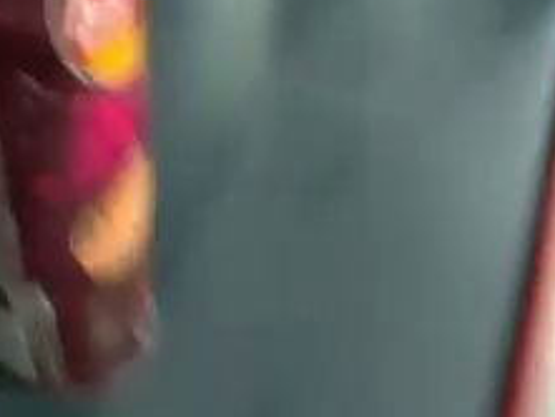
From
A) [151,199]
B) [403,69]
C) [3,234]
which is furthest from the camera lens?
[403,69]

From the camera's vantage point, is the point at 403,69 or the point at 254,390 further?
the point at 403,69

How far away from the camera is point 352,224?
1.153 feet

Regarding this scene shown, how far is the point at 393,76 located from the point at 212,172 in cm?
11.1

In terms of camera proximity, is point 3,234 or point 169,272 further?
point 169,272

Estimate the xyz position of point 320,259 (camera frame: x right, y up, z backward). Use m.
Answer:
(0.018, -0.022, -0.338)

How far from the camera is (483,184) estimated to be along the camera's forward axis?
1.218ft

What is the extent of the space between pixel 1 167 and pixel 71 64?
37 mm

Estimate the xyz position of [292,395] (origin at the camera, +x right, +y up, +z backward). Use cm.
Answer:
(0.6, -6.9, -29.6)

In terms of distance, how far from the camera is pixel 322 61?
1.392 feet

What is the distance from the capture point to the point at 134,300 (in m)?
0.27

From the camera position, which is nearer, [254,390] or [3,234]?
[3,234]

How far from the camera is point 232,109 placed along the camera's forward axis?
39.6 cm

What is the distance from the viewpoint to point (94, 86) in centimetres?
19.9

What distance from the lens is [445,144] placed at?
388mm

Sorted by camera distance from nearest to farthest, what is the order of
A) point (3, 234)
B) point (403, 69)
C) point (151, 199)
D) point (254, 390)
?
point (3, 234)
point (254, 390)
point (151, 199)
point (403, 69)

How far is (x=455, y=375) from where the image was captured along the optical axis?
0.30m

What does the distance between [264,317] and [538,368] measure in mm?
106

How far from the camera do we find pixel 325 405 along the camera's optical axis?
0.29 m

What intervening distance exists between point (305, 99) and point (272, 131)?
1.14 inches

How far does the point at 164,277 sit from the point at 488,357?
130mm

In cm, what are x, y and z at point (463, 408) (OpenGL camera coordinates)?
(6.8, -7.3, -29.5)

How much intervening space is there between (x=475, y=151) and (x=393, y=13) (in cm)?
10.7
